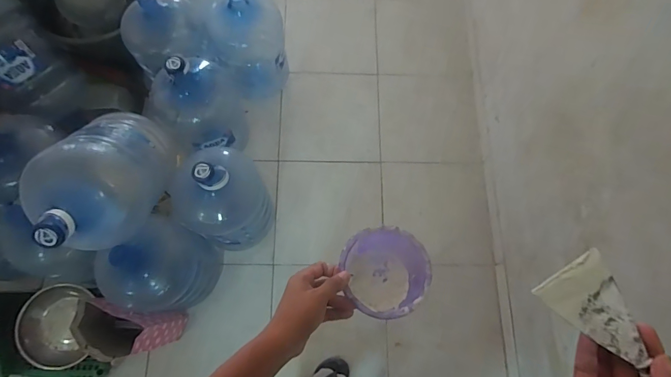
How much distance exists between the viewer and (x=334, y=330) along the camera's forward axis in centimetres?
141.2

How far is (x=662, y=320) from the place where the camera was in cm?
69.7

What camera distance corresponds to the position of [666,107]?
72.6 cm

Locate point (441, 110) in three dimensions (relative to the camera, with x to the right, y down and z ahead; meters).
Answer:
(0.448, -0.328, 1.687)

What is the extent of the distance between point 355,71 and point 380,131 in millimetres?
292

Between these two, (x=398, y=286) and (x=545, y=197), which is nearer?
(x=398, y=286)

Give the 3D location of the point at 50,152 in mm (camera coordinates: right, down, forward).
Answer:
(-626, -79, 881)

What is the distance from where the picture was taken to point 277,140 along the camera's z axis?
159.1cm

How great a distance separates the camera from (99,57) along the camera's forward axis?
1.484m

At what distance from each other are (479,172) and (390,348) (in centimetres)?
73.3

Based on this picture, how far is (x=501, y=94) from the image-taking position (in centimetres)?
141.1

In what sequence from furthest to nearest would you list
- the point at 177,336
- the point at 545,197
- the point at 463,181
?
the point at 463,181 → the point at 177,336 → the point at 545,197

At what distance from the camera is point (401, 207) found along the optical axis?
1.512 m

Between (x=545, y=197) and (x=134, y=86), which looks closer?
(x=545, y=197)

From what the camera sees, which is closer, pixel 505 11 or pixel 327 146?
pixel 505 11

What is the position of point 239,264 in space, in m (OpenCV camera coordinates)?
(-0.342, 0.272, 1.433)

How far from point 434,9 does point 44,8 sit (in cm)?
154.6

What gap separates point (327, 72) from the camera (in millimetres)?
1702

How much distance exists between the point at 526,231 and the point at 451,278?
12.71 inches

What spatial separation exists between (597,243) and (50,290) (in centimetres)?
152.6

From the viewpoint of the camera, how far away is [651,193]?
2.431ft

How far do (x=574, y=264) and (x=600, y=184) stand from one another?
0.659m

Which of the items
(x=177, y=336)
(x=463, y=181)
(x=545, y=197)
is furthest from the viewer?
(x=463, y=181)
